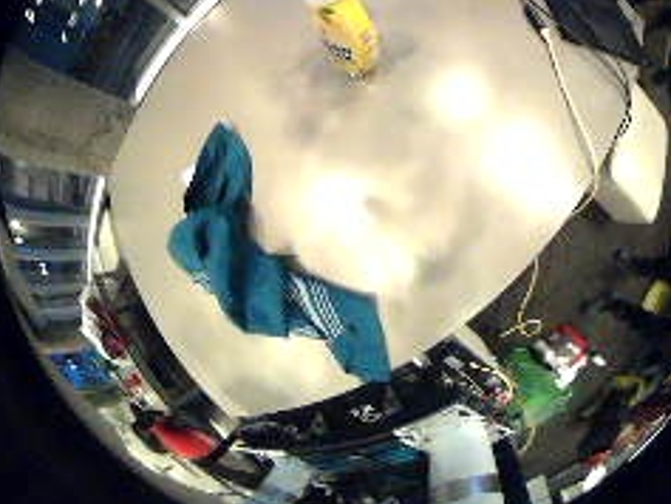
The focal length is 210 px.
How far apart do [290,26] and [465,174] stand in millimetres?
437

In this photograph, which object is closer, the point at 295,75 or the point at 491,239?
the point at 491,239

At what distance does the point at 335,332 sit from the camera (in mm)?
328

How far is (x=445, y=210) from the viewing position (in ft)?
0.877

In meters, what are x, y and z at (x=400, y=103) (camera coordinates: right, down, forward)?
(0.091, -0.210, 0.245)

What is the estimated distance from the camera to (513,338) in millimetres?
941

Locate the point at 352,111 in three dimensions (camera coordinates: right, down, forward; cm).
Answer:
(2.0, -20.6, 27.1)

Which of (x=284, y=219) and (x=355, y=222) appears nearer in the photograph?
(x=355, y=222)

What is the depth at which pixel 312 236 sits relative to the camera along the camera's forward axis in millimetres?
338

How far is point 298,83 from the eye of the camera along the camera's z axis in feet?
0.935

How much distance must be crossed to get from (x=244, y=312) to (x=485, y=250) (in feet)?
1.174

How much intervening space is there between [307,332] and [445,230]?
251 mm

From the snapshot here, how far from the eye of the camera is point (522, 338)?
3.038 ft

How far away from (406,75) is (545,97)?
0.792 ft

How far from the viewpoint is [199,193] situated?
35.7cm

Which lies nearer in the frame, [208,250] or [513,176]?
[513,176]

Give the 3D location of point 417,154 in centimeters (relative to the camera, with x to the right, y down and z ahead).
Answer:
(11.3, -13.0, 25.8)

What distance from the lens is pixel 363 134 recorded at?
0.900 feet

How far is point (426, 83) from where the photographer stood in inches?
8.83

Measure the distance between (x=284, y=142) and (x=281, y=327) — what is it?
27.7cm

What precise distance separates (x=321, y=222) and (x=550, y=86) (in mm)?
448
